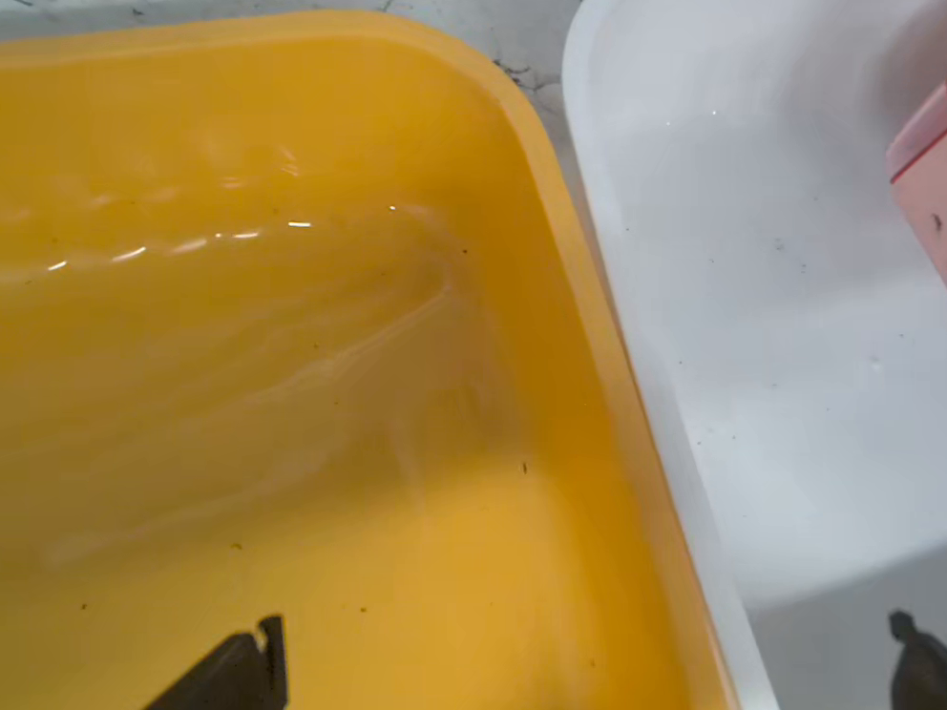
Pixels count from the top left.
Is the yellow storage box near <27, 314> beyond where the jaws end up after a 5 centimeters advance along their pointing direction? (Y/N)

Y

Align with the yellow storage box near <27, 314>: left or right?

left

